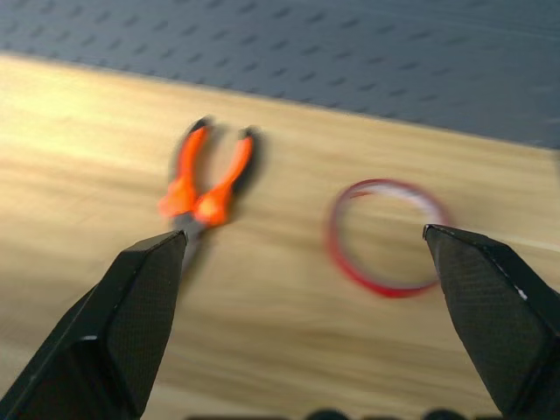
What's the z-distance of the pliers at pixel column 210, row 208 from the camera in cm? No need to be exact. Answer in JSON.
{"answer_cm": 23}
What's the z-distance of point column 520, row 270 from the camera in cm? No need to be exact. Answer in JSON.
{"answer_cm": 7}
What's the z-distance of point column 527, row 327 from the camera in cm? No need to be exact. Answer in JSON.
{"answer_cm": 6}
